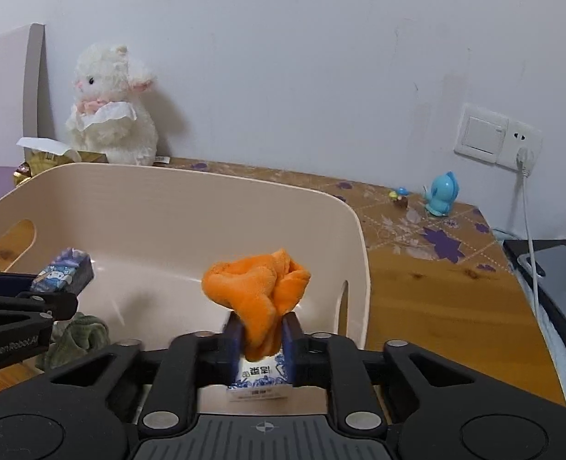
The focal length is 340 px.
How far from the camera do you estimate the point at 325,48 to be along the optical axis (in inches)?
18.84

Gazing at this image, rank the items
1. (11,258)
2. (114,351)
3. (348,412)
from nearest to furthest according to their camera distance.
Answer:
(348,412) → (114,351) → (11,258)

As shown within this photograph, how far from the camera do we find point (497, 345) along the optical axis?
0.300 m

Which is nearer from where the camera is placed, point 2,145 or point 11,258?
point 11,258

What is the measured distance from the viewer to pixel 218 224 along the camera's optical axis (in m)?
0.307

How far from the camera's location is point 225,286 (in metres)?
0.136

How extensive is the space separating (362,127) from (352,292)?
397mm

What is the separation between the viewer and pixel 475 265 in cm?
41.5

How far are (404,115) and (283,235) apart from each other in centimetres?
35.2

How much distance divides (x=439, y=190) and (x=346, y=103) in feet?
0.662

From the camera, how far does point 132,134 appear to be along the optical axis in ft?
1.607

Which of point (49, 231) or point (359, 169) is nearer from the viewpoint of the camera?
point (49, 231)

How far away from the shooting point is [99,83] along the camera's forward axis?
43.8 cm

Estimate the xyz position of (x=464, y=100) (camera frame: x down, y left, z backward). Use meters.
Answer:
(-0.215, -0.302, -0.484)

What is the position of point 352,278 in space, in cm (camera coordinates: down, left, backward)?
(3.2, -4.6, -22.4)

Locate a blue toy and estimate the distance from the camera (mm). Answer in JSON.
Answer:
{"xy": [443, 194], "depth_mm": 495}

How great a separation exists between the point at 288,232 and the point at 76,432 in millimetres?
258

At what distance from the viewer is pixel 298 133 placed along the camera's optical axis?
0.561 metres

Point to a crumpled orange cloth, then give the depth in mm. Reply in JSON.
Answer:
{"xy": [257, 291], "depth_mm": 132}

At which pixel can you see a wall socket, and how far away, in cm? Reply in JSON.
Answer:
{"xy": [496, 135], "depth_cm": 49.8}
